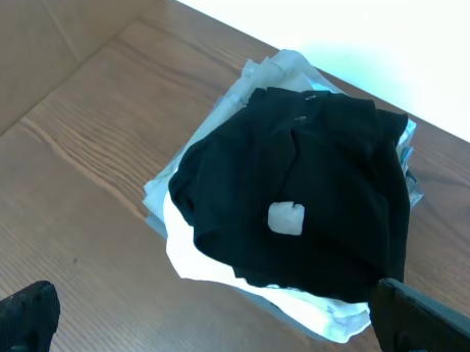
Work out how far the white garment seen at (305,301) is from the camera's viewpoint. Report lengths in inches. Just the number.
11.7

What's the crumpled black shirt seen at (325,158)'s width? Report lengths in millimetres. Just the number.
223

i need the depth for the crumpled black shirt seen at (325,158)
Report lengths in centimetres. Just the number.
28.3

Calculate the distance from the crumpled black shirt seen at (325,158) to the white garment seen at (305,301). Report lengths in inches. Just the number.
5.1

